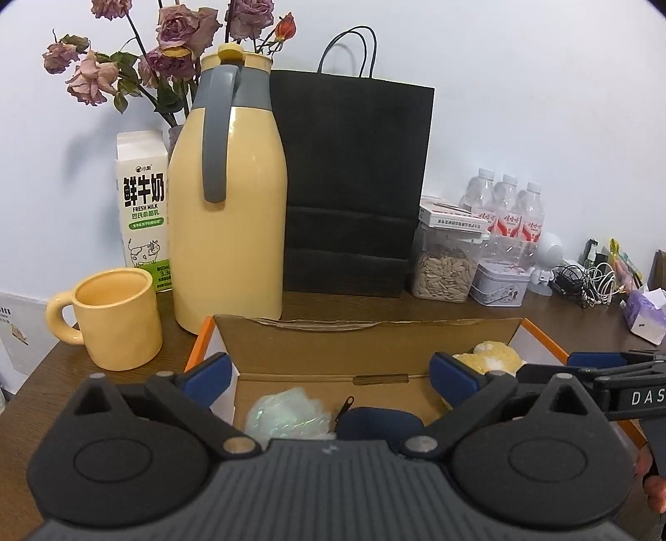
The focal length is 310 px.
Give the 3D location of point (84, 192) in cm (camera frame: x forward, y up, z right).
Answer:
(48.3, 18.1, -51.8)

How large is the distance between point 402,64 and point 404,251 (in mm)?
342

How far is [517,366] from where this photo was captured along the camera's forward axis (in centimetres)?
25.1

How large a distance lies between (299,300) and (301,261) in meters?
0.06

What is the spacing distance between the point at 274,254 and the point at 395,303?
218 mm

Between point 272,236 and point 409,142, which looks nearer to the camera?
point 272,236

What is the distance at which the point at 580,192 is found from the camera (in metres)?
0.56

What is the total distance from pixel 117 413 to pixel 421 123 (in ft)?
1.47

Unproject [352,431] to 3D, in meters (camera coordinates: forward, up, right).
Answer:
(0.205, -0.111, 0.016)

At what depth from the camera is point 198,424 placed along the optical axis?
0.216 feet

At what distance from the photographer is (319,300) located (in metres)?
0.46

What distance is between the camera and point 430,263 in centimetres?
46.3

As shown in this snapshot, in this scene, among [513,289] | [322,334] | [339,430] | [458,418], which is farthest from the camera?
[513,289]

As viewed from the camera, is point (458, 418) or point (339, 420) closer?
point (458, 418)

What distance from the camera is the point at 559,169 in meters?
0.53

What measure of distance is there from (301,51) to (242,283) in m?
0.41

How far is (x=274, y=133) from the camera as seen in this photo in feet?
0.99

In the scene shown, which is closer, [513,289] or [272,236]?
[272,236]

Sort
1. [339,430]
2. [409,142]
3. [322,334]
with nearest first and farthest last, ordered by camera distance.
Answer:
[339,430], [322,334], [409,142]

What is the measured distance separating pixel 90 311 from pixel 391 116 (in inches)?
16.91

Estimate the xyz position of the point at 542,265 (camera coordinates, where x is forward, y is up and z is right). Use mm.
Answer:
(568, 28, 466)

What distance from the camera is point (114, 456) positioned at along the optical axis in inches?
1.78

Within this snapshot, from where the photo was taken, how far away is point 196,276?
0.998ft
